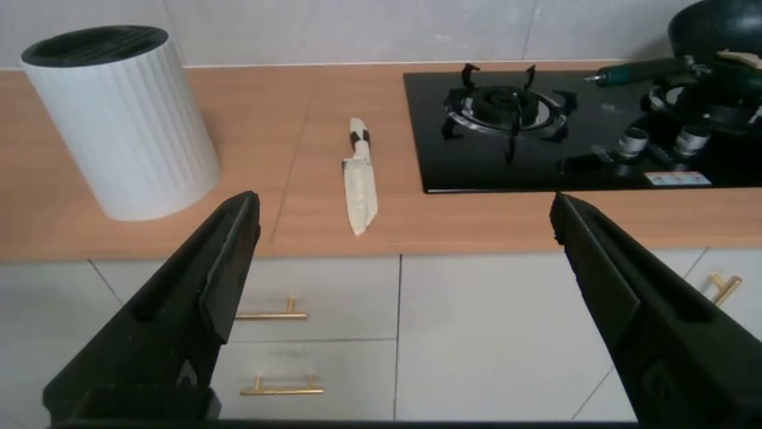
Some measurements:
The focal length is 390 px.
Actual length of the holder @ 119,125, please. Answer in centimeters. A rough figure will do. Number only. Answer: 23
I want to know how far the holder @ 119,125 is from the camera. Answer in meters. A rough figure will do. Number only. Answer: 0.40
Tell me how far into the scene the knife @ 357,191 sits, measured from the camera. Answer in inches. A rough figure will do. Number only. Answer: 20
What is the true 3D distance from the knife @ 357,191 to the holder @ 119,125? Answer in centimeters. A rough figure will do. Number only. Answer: 27
